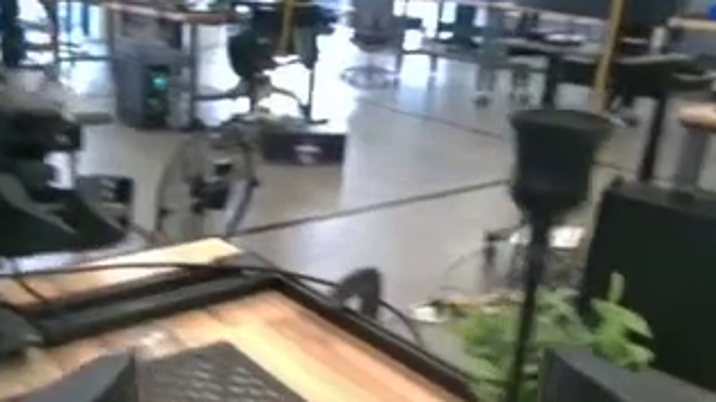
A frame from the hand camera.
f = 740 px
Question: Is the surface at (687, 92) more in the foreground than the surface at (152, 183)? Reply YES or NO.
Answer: YES

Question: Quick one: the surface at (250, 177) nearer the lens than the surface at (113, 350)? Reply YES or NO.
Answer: NO

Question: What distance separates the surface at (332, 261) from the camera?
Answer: Approximately 3.30 meters.

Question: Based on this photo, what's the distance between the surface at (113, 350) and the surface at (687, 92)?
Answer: 2.83 meters or so.

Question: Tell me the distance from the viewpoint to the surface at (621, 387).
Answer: It's 0.09 meters away.

